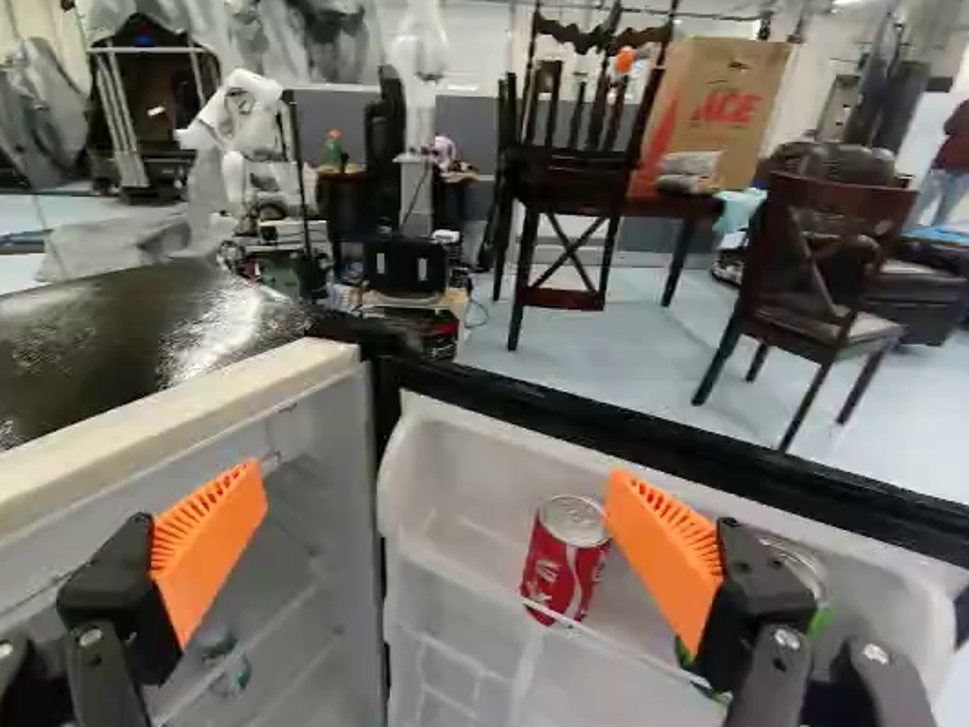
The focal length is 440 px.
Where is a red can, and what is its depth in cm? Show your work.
Location: (569, 536)
Edge pixels: (549, 608), (583, 498)
Span in the image = √((583 - 549)² + (608 - 498)²) = 115 px
Real span ≈ 9.0 cm
Distance from the camera = focal length · real span / span in the image = 440 · 9.0 / 115 = 34.4 cm
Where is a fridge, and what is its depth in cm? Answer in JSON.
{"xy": [580, 709], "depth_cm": 41.3}
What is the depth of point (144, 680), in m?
0.109
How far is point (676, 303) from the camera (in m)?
2.953
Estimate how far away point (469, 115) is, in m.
3.232
